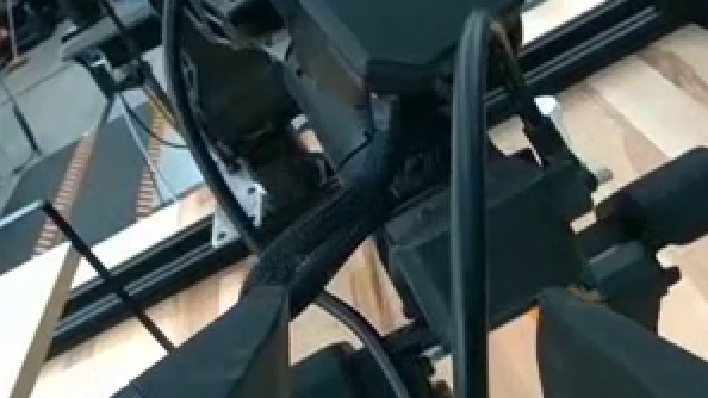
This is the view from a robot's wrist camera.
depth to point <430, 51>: 20.0 cm.
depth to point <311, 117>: 29.7 cm.
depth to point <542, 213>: 21.0 cm.
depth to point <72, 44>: 110.4 cm.
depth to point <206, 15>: 28.5 cm.
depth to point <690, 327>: 39.9 cm.
